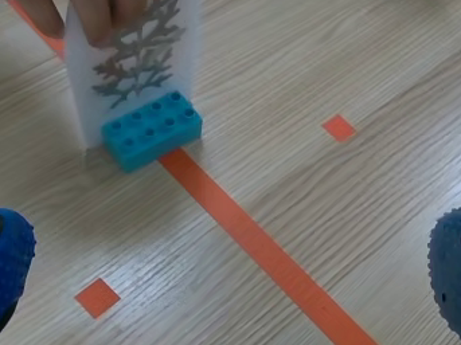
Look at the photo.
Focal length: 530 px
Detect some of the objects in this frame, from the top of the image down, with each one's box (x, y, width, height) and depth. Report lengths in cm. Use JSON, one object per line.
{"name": "blue toy brick", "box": [102, 93, 101, 79], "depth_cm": 35.5}
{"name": "orange tape square", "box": [323, 115, 33, 27], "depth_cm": 39.6}
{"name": "orange tape square", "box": [75, 278, 45, 40], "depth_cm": 31.9}

